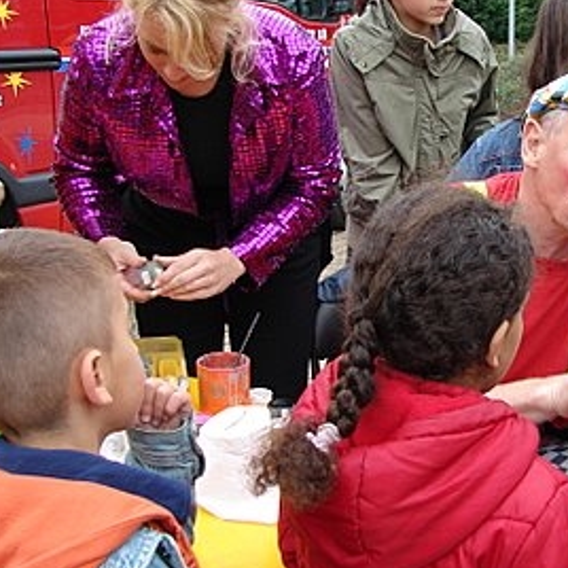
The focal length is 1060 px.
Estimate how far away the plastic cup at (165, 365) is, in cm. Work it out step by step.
Opposite edges: (136, 340), (187, 386)
Real size ≈ 14.0 cm
Size in the image = sqrt((187 - 136)^2 + (386 - 340)^2) = 69 px
Depth = focal length * real size / size in the image = 1060 * 14.0 / 69 = 215.1 cm
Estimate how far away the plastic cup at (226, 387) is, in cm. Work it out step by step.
Opposite edges: (215, 351), (214, 414)
Real size ≈ 12.8 cm
Size in the image = sqrt((215 - 214)^2 + (414 - 351)^2) = 63 px
Depth = focal length * real size / size in the image = 1060 * 12.8 / 63 = 215.4 cm
